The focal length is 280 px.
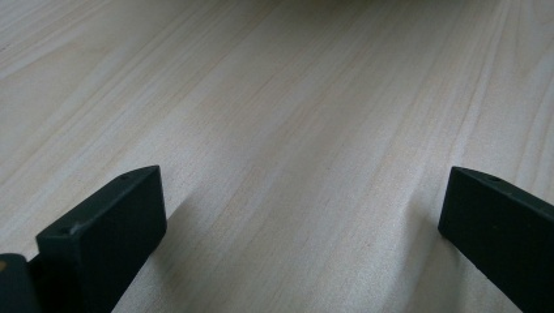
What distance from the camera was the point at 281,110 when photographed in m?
0.131

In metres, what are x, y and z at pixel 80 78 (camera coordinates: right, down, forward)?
(-0.098, -0.039, 0.140)

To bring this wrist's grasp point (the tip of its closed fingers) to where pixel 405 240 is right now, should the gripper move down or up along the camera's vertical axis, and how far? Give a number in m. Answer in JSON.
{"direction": "down", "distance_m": 0.023}

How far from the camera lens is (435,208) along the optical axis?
11.1 cm

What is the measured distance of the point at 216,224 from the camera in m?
0.107

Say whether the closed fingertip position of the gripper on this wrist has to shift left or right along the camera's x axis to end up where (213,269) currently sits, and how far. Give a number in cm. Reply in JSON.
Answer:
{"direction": "left", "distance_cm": 3.2}

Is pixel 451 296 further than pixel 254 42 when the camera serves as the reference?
No

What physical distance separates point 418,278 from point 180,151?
0.340ft

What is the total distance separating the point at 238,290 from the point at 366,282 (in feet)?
0.145

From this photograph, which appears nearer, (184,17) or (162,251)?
(162,251)

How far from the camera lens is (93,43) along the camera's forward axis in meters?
0.152

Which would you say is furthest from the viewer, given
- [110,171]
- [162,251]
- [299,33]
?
[299,33]

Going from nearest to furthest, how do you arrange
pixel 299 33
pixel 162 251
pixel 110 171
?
pixel 162 251 → pixel 110 171 → pixel 299 33

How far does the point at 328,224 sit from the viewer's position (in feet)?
0.349

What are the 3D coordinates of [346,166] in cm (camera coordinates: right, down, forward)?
(2.9, 0.4, 11.8)

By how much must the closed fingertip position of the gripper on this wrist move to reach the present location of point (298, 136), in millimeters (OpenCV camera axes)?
(0, -16, 11)

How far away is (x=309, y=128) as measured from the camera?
0.415 feet

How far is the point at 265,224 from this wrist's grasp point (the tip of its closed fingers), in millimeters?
24

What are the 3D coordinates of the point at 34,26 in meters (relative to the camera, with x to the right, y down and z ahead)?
(-0.135, -0.073, 0.157)

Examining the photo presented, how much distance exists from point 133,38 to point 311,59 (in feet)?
0.318

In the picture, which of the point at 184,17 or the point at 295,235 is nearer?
the point at 295,235

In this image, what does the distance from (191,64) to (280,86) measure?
0.156 feet

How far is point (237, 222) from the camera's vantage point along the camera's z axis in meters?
0.107

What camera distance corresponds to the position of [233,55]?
0.483ft

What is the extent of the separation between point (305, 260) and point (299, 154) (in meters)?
0.043

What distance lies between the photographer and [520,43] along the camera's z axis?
0.155 m

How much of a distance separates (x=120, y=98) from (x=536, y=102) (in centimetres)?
20.1
